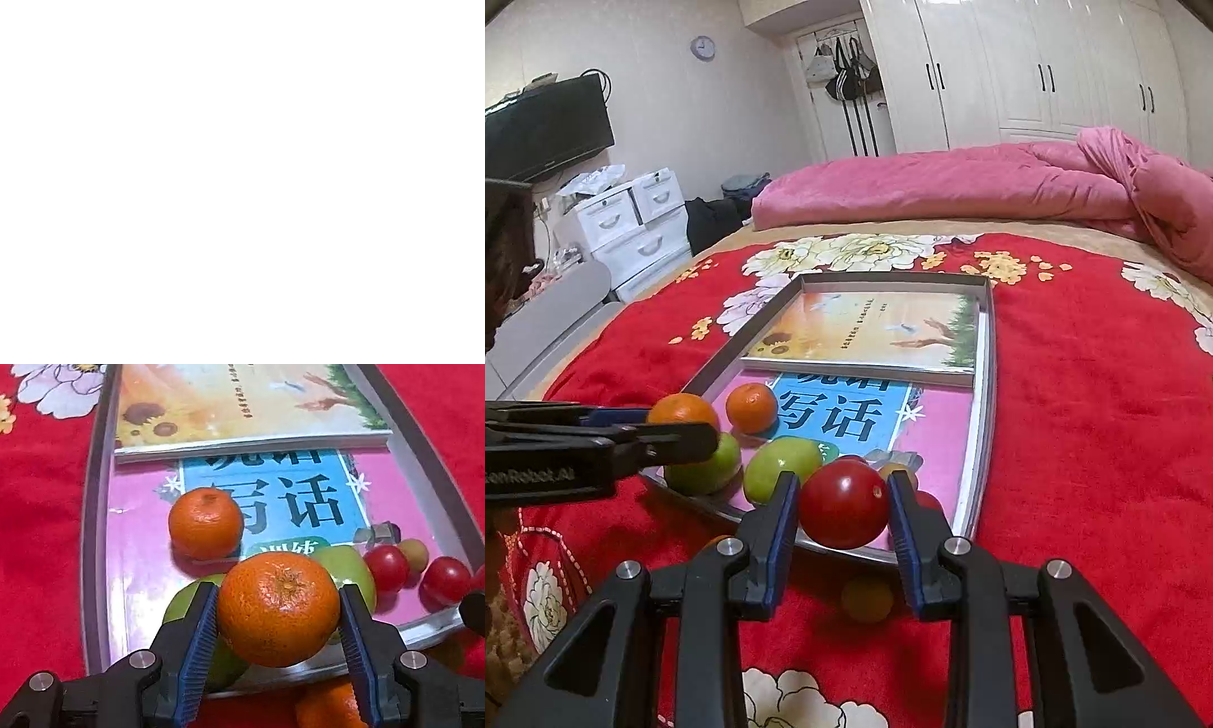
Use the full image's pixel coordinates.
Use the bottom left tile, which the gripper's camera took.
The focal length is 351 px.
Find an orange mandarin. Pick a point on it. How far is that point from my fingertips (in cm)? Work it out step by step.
Where the fingertips would meet: at (281, 593), depth ≈ 13.1 cm
Orange mandarin: at (279, 609), depth ≈ 10.1 cm
Ahead = object depth - fingertip depth = 10.1 - 13.1 = -3.0 cm
Right of the fingertips ≈ -0.1 cm
Down from the fingertips ≈ -0.3 cm
Straight-line distance = √(ahead² + right² + down²) = √((-3.0)² + (-0.1)² + (-0.3)²) = 3.0 cm
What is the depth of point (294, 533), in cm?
20.8
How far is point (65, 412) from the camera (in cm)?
22.2
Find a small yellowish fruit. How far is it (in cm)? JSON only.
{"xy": [415, 552], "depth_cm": 19.5}
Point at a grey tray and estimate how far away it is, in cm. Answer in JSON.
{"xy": [93, 511], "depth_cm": 16.9}
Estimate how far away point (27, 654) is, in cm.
13.5
